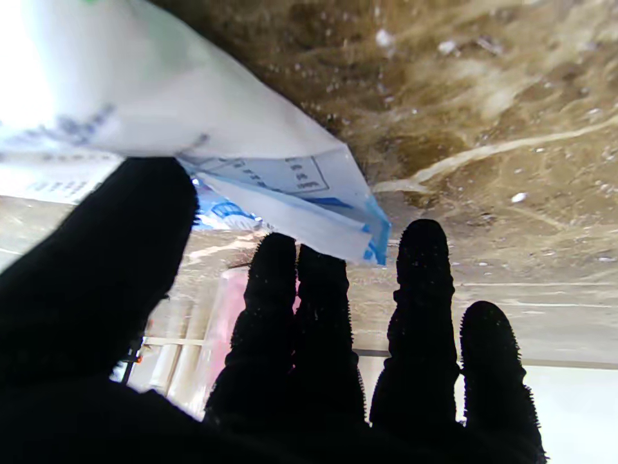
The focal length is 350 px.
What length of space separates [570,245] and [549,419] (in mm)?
474

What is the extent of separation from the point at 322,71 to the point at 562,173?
7.6 centimetres

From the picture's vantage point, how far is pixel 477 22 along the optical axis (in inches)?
2.58

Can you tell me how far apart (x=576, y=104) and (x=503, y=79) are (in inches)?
0.75

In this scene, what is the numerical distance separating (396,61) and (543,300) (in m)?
0.20

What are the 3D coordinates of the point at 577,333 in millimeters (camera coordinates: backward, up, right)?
(-272, -80, 211)

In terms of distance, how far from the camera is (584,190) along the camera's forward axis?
0.11m

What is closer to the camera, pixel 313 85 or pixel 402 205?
pixel 313 85

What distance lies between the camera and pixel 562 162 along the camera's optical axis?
97 mm

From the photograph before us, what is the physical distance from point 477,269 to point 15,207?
0.24m

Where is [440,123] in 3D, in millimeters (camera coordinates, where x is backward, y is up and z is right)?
(-90, 28, 33)

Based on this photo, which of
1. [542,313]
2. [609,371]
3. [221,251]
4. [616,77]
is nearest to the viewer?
[616,77]

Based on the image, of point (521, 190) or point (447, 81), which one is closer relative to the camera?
point (447, 81)

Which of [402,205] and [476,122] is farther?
[402,205]

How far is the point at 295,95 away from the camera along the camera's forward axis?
0.09m

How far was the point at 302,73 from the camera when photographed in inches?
3.21

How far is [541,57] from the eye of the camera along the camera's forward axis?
0.07m

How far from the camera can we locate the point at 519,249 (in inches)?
5.91

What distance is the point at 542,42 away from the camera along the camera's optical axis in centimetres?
6.7

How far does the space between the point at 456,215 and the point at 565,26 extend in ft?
0.24

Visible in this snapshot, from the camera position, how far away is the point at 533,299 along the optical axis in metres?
0.21

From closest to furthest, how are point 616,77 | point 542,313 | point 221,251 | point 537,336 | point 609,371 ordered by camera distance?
point 616,77
point 221,251
point 542,313
point 537,336
point 609,371

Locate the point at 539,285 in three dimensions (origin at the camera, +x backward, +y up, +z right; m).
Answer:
(-0.187, -0.029, 0.124)
